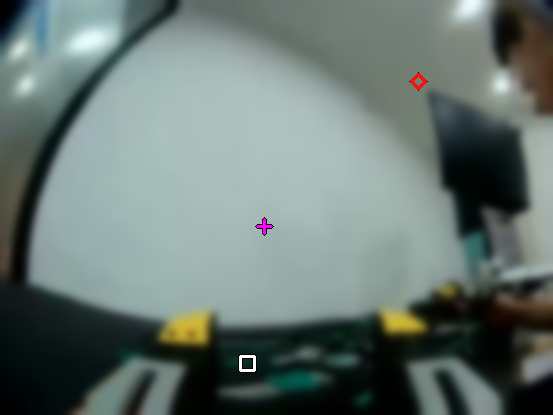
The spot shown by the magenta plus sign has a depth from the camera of 76.2 cm.
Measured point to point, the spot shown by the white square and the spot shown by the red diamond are 213.3 cm apart.
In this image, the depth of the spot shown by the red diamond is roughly 132.0 cm.
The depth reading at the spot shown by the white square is 21.0 cm.
